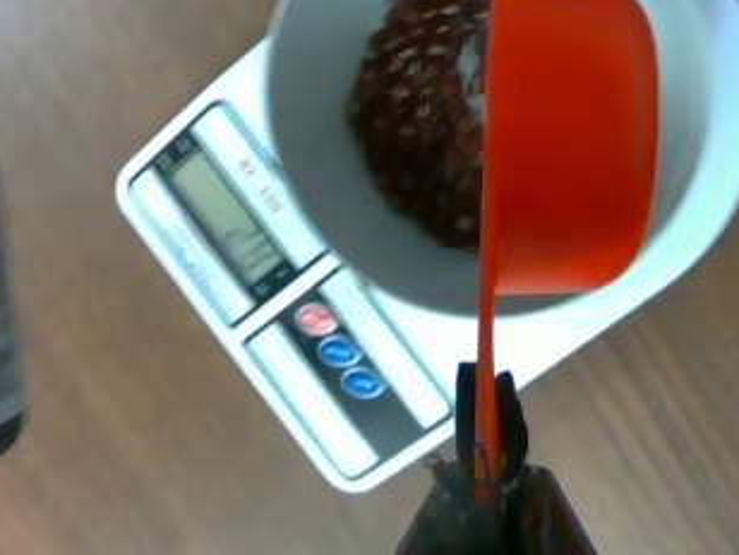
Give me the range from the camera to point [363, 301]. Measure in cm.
28.7 cm
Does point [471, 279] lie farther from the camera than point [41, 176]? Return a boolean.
false
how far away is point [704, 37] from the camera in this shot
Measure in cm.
22.0 cm
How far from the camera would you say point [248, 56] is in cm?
28.2 cm
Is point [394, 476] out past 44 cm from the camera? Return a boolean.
false
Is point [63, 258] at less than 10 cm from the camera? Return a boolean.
false
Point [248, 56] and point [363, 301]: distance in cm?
9.6 cm
